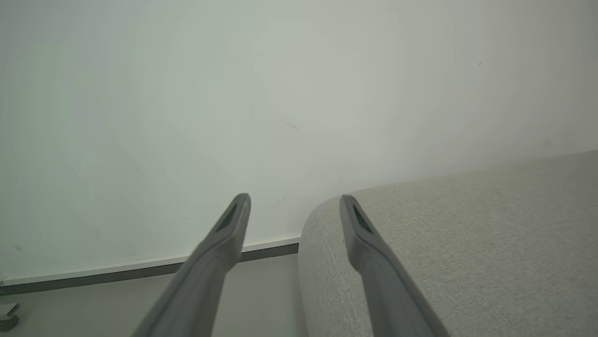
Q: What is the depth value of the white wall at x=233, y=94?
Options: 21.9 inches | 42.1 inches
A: 21.9 inches
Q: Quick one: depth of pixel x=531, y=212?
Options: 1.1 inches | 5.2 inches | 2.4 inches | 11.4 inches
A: 11.4 inches
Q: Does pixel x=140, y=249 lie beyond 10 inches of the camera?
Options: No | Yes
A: Yes
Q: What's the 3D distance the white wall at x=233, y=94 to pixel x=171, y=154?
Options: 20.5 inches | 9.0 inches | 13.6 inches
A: 9.0 inches
